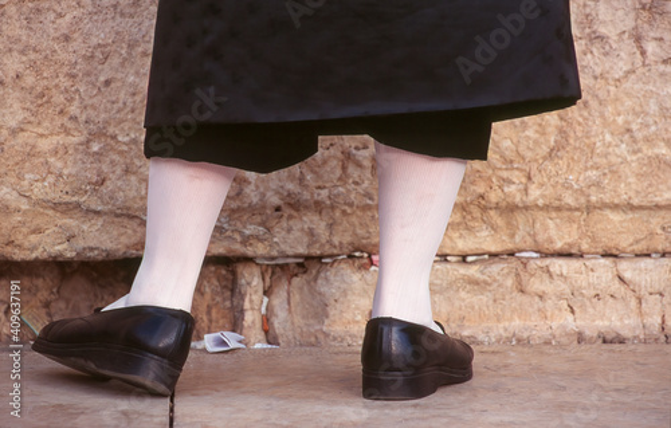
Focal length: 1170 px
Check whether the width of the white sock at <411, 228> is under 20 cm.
yes
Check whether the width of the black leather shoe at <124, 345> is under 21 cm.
yes
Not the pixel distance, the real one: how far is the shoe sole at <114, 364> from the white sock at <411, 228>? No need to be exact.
It comes to 50 cm.
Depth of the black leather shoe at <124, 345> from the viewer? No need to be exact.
It's roughly 176 cm from the lens.
